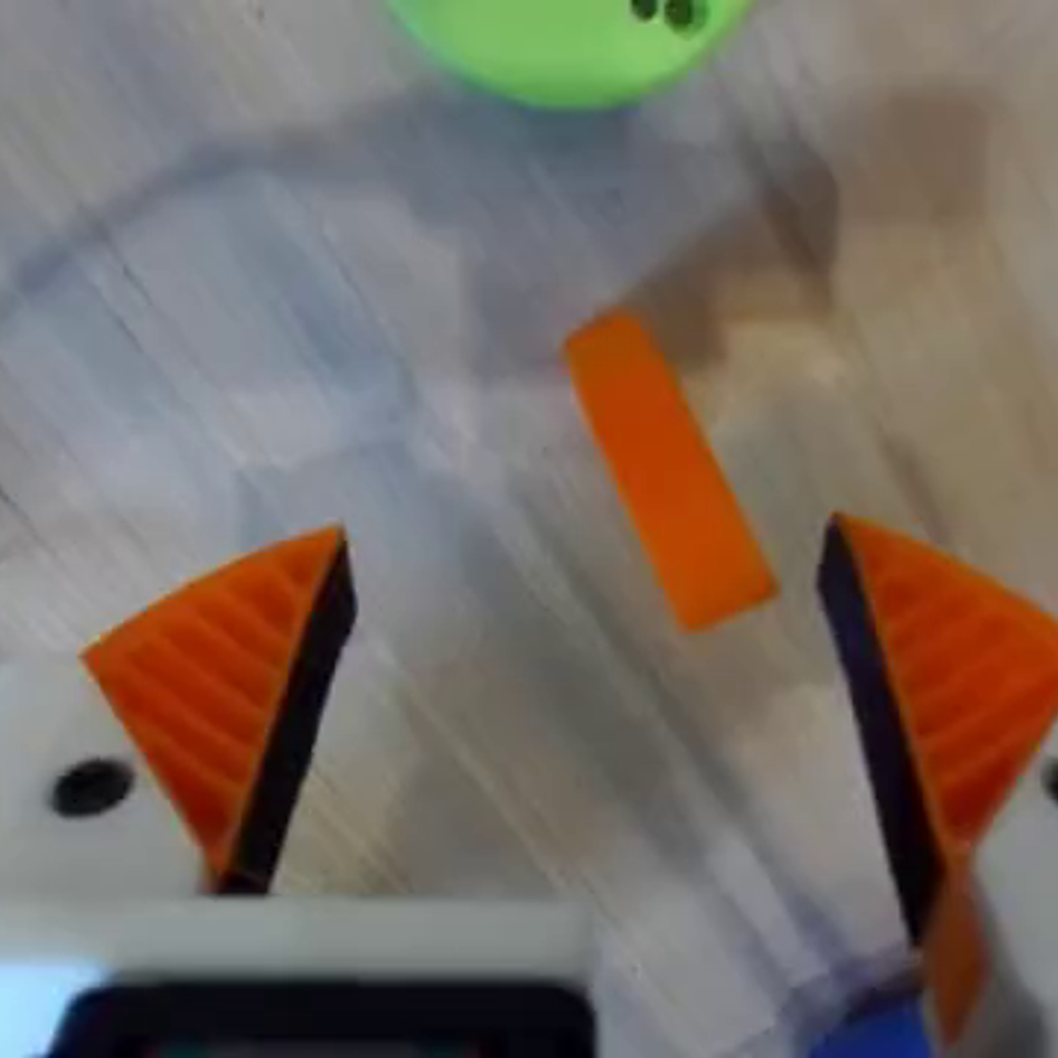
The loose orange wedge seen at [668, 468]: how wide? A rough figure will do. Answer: 2 cm
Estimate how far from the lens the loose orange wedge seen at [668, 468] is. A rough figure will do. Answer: 20 cm
